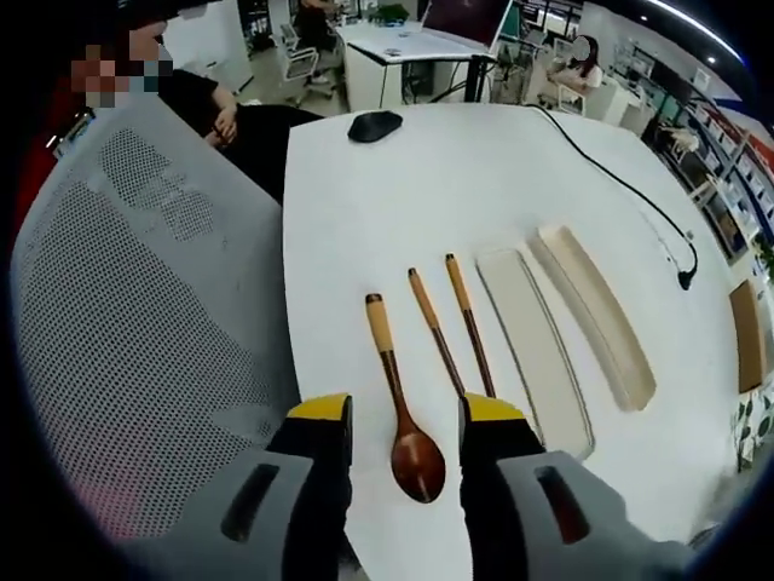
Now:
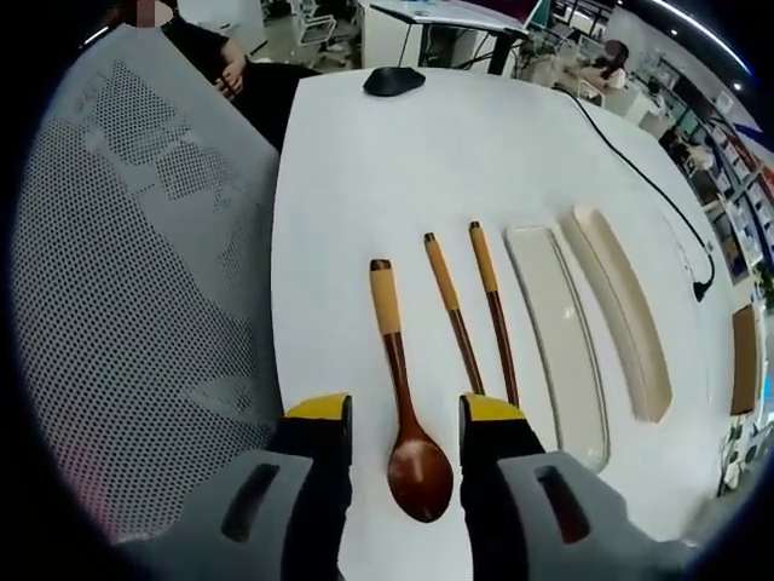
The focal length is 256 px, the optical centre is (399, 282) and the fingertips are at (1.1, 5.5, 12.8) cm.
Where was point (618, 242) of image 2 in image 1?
[586, 254]
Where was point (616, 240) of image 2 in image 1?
[584, 252]
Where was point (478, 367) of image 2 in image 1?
[459, 373]
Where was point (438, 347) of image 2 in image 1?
[424, 360]
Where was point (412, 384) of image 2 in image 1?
[405, 391]
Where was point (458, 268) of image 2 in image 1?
[437, 294]
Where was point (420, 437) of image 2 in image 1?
[415, 432]
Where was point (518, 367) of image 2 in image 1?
[493, 371]
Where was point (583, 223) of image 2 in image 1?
[550, 242]
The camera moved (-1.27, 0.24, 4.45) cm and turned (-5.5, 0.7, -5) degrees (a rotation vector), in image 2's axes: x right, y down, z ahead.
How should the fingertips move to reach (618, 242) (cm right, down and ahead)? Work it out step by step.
Match in image 1: (586, 254)
Lens distortion: too large to triangulate
Depth by eye ≈ 19.0 cm
Right of the camera ≈ 22.6 cm
Down from the camera ≈ -4.1 cm
Offset = (right, down, depth) - fingertips = (22.6, -4.1, 19.0) - (1.1, 5.5, 12.8) = (21.5, -9.6, 6.2) cm
Between the fingers? no
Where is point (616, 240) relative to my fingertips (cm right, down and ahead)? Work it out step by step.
Match in image 1: (584, 252)
Lens distortion: too large to triangulate
Depth by eye ≈ 19.4 cm
Right of the camera ≈ 22.6 cm
Down from the camera ≈ -4.4 cm
Offset = (right, down, depth) - fingertips = (22.6, -4.4, 19.4) - (1.1, 5.5, 12.8) = (21.5, -9.9, 6.6) cm
Between the fingers? no
